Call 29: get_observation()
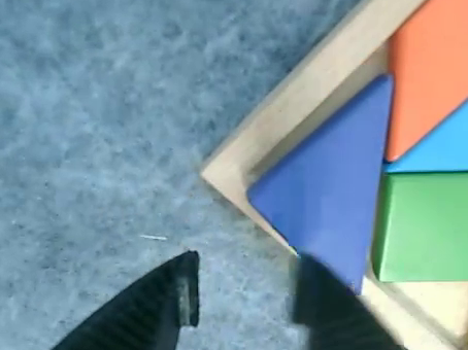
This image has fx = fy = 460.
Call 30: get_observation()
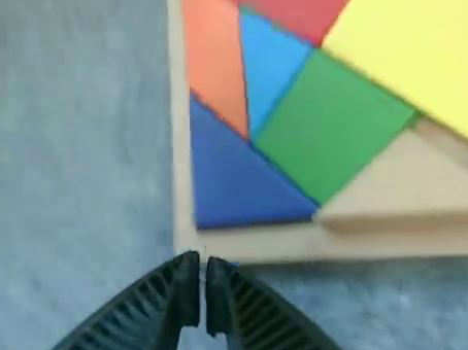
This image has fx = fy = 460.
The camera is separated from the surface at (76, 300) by 20.3 cm.
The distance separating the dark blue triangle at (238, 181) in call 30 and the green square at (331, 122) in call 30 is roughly 3.5 cm.
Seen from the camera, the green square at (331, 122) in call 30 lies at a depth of 12.9 cm.
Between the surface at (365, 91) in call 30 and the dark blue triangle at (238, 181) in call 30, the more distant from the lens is the dark blue triangle at (238, 181) in call 30.
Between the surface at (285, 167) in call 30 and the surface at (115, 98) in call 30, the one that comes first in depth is the surface at (285, 167) in call 30.
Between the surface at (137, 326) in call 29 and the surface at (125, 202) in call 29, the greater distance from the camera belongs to the surface at (125, 202) in call 29.
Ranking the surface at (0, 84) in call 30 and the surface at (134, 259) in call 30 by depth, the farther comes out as the surface at (0, 84) in call 30.
